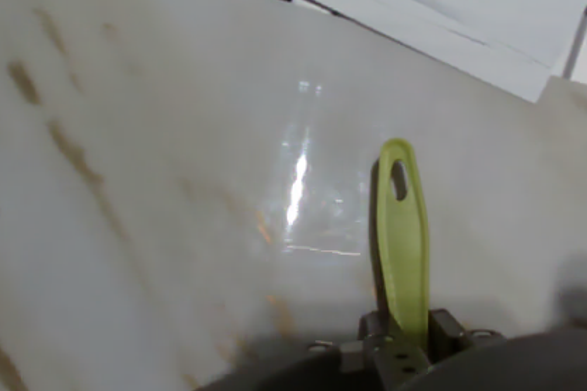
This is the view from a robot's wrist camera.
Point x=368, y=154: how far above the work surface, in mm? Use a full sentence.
Relative to the work surface, the height of point x=368, y=154 is 0 millimetres.
